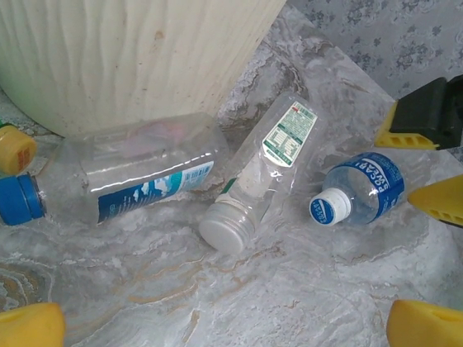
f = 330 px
If this photo were printed on thin paper and viewed through the back against a light, would the yellow cap at (9, 149) appear to the left or right of the small blue-labelled bottle at (361, 190)?
[a] left [b] right
[b] right
If this photo were rotated 180 degrees, would the small blue-labelled bottle at (361, 190) end up right of centre?
[a] no [b] yes
[a] no
From the camera's view, which side of the gripper is the yellow cap at (9, 149) on, left or right?
[a] right [b] left
[b] left
